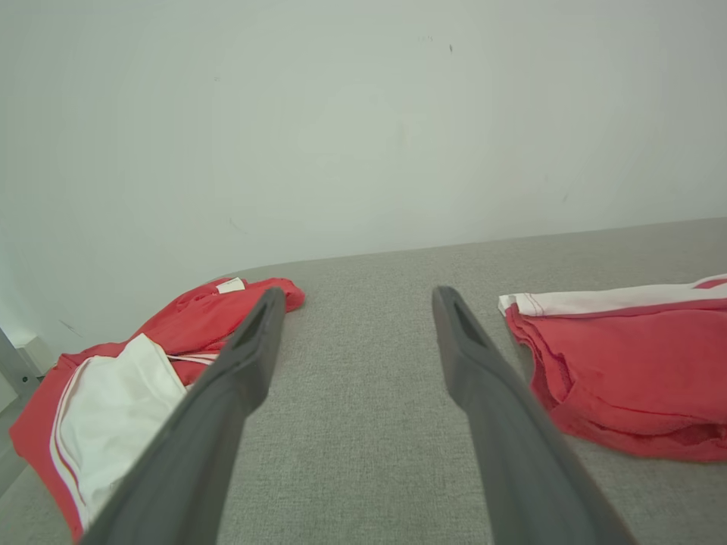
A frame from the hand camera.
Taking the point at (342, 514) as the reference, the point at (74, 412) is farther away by 4.1 cm.
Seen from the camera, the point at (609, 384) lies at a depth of 22.5 cm.
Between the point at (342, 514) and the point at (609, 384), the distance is 18.2 cm.
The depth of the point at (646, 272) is 36.0 cm.
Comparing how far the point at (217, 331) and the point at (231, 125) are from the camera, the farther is the point at (231, 125).
